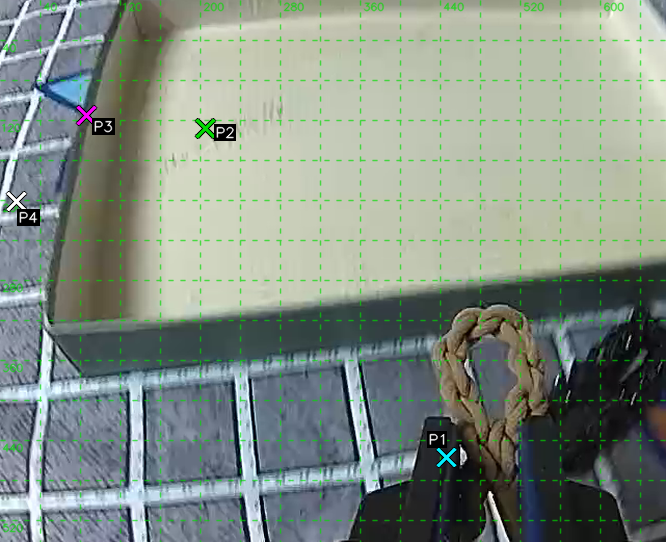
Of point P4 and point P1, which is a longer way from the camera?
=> Point P4
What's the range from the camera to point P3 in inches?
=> 10.1 in
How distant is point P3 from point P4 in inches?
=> 2.3 in
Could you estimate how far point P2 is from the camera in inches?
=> 11.5 in
